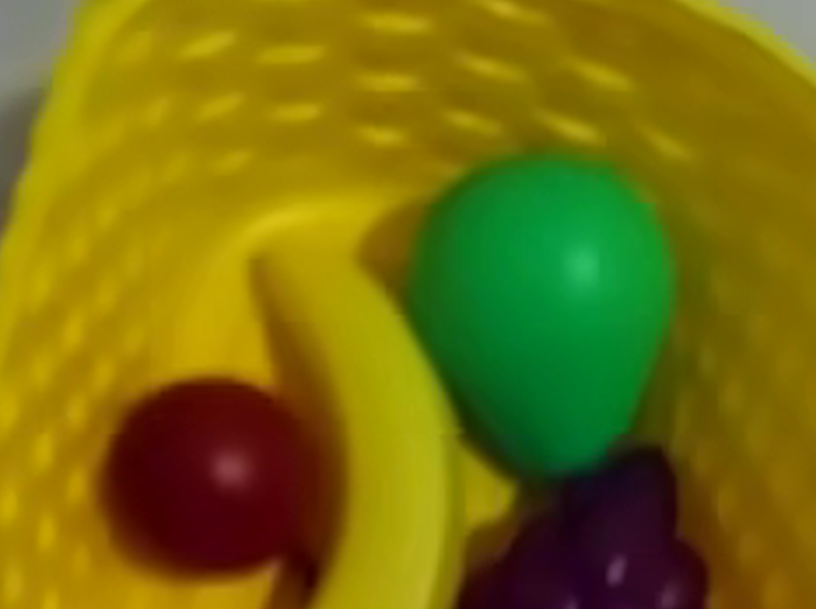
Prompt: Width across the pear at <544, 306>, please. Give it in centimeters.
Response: Just about 6.9 cm.

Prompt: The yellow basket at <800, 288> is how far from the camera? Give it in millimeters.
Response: The yellow basket at <800, 288> sits about 313 mm away.

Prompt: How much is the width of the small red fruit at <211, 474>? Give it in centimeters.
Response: Around 5.0 cm across.

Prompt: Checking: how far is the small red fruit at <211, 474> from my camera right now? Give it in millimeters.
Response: I'd estimate 315 mm.

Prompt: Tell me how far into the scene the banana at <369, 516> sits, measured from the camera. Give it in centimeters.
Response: The camera is 31.6 cm from the banana at <369, 516>.

